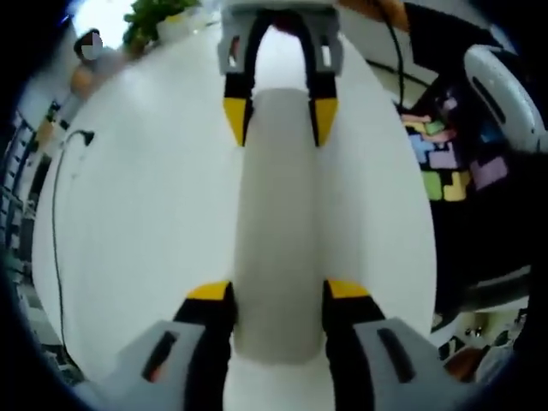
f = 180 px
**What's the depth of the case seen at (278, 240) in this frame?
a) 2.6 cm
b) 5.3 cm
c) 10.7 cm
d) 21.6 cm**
c

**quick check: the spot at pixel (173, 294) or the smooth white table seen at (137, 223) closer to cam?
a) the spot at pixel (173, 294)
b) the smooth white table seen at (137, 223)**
a

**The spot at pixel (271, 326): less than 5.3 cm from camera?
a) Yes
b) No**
b

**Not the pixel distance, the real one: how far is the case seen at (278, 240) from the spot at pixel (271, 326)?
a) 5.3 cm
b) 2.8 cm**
a

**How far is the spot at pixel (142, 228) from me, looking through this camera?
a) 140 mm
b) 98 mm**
a

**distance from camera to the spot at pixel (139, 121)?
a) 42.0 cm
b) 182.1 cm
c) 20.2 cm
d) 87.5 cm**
c

